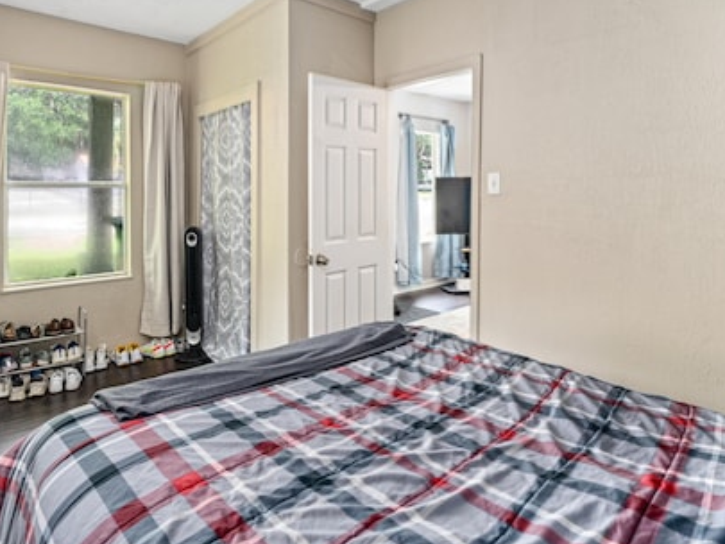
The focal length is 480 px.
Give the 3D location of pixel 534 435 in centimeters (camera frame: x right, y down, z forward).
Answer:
(41, 40, 134)

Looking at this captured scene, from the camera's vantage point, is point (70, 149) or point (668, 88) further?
point (70, 149)

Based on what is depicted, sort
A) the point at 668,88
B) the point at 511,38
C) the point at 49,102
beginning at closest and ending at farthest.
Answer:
the point at 668,88, the point at 511,38, the point at 49,102

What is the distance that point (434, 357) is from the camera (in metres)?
1.87

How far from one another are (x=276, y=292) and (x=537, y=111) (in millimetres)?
1782

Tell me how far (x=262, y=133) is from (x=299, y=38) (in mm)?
629

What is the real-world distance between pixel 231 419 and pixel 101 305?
2742 millimetres

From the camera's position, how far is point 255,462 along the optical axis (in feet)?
3.60

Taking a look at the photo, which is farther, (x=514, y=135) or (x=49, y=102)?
(x=49, y=102)

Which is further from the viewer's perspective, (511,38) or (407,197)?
(407,197)

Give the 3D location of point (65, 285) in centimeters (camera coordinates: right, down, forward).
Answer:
(-221, 11, 326)

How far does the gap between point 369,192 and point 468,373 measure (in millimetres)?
1767

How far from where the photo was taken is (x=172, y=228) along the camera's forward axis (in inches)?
144

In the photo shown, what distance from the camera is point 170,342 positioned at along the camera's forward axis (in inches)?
147

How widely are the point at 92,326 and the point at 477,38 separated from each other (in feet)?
10.7

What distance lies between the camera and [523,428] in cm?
138

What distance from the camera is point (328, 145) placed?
293 centimetres

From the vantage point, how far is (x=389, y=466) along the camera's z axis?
3.73 feet

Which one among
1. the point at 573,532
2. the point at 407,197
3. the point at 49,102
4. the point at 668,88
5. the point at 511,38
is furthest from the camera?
the point at 407,197

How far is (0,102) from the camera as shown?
108 inches

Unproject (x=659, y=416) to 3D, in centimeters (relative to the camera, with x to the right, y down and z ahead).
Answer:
(78, 38, 150)

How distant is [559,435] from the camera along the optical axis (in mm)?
1354

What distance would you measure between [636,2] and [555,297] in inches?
52.9
